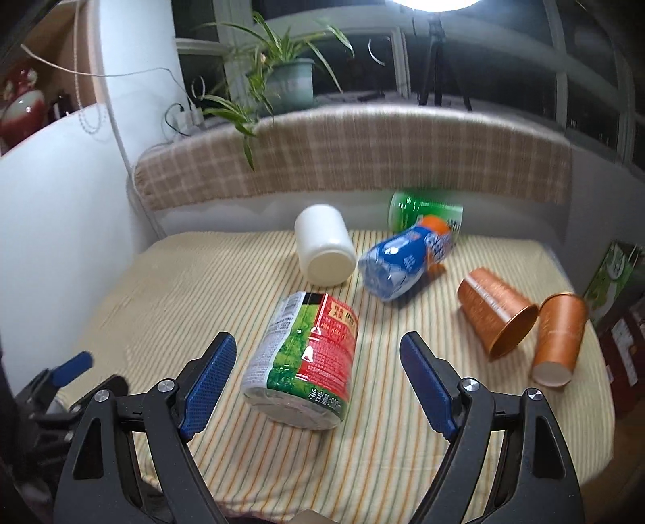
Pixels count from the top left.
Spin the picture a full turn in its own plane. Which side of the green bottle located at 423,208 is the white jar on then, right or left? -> left
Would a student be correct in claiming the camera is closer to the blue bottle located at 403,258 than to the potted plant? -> yes
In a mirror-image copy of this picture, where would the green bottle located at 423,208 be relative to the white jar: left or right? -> left
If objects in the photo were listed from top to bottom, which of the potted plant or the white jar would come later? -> the white jar
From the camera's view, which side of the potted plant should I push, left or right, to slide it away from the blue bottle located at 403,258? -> right
